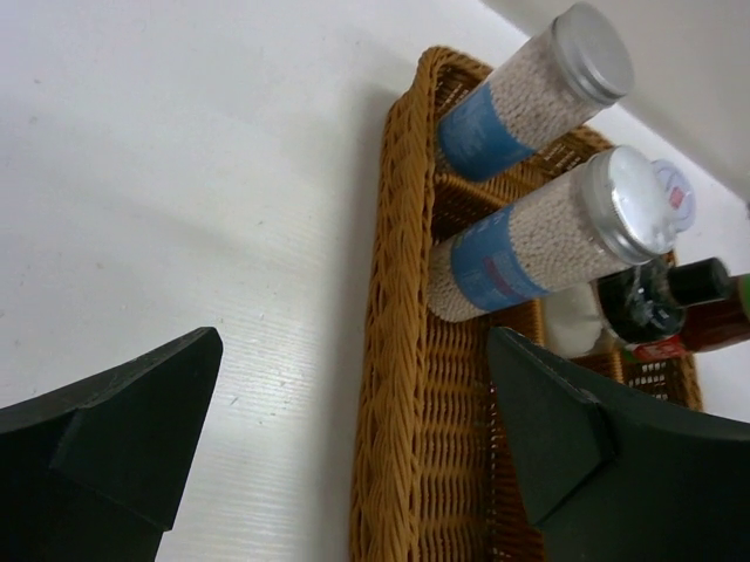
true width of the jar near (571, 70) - 5.4 cm.
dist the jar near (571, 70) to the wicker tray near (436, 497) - 25.9 cm.
